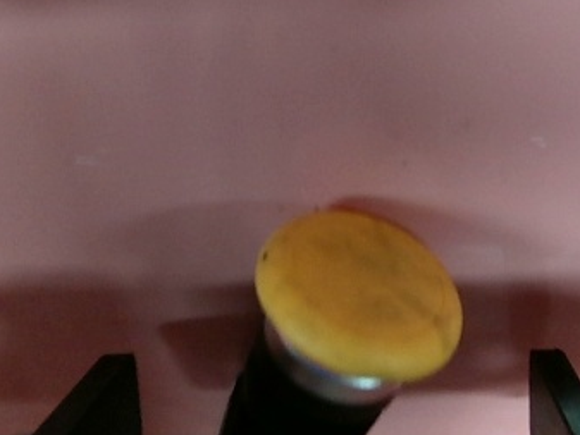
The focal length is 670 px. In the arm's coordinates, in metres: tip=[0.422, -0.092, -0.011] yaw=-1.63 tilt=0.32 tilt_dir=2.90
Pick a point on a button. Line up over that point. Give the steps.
Button: at (357, 306)
Spot straight below the gripper: (335, 367)
Error right in the picture ≈ 0.009 m
Error up in the picture ≈ 0.048 m
Picture right, in the arm's axes = (cos(yaw), sin(yaw)) = (cos(-1.63), sin(-1.63)) = (-0.059, -0.998)
Picture up, in the arm's axes = (-sin(yaw), cos(yaw)) = (0.998, -0.059)
Move = error right · picture right + error up · picture up = 0.009 · (-0.059, -0.998) + 0.048 · (0.998, -0.059) = (0.047, -0.012) m
Target = tip + move = (0.422, -0.092) + (0.047, -0.012) = (0.469, -0.104) m
Length of the move = √(0.047² + (-0.012)²) = 0.049 m
Lined up already (within 0.02 m)? 0.049 ≥ 0.02, so no
